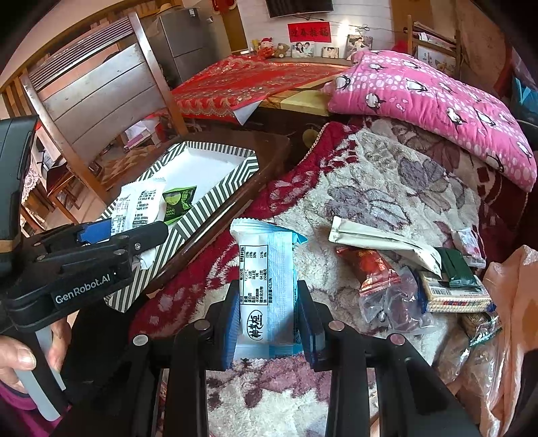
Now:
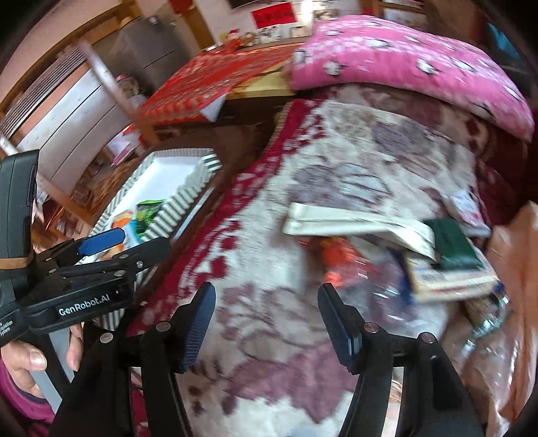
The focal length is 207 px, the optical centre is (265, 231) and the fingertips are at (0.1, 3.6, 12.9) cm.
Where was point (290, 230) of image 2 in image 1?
[332, 238]
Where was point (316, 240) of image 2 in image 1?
[351, 250]
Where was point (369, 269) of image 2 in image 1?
[396, 279]
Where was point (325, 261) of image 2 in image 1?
[361, 268]
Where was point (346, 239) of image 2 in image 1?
[377, 252]
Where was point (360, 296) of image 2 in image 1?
[386, 302]
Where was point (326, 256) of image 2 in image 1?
[362, 265]
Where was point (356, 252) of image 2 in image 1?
[387, 264]
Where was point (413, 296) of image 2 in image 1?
[427, 306]
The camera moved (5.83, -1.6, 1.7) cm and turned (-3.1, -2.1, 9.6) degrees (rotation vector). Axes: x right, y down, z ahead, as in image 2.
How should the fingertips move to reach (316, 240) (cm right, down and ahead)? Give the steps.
Match in image 1: (351, 250)
Lens distortion: too large to triangulate
Estimated depth ≈ 20.1 cm
Right of the camera ≈ 5.1 cm
Down from the camera ≈ 0.8 cm
Offset = (right, down, depth) − fingertips = (5.1, 0.8, 20.1) − (0.1, 3.6, 12.9) = (5.0, -2.8, 7.2) cm
Between the fingers? no
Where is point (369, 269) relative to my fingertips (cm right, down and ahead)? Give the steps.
Match in image 1: (396, 279)
Lens distortion: too large to triangulate
Estimated depth ≈ 16.2 cm
Right of the camera ≈ 9.0 cm
Down from the camera ≈ 3.2 cm
Offset = (right, down, depth) − fingertips = (9.0, 3.2, 16.2) − (0.1, 3.6, 12.9) = (8.9, -0.4, 3.3) cm
Between the fingers? no
